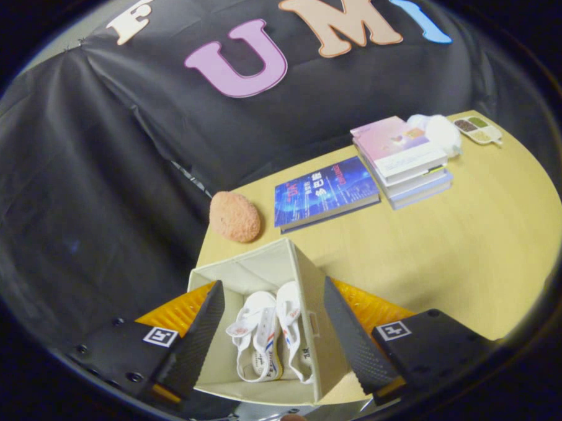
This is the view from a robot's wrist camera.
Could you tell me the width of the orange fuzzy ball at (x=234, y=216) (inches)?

~6.1 inches

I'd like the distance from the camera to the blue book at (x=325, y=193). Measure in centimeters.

~49.4 centimeters

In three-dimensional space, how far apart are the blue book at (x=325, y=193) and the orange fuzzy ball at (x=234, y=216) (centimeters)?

~24.1 centimeters

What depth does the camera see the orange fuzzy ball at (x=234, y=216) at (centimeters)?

~52.2 centimeters

